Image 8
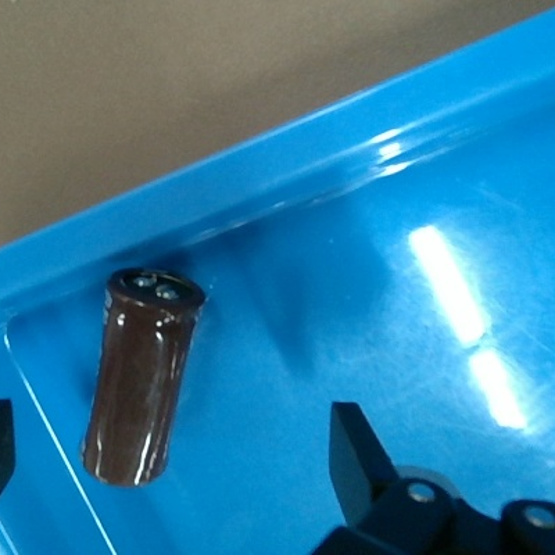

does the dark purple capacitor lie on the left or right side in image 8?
left
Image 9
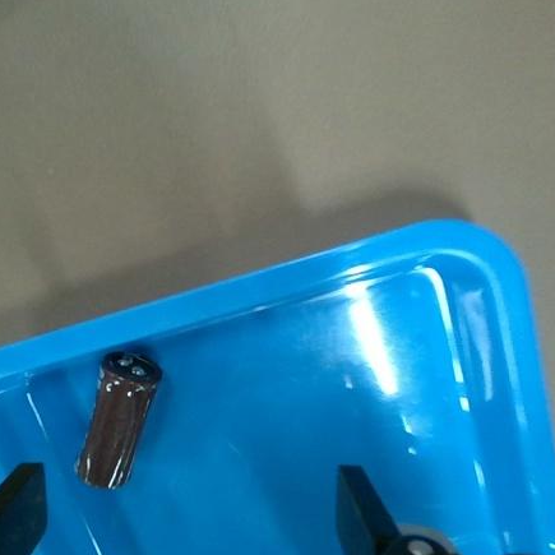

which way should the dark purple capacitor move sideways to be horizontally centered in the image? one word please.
right
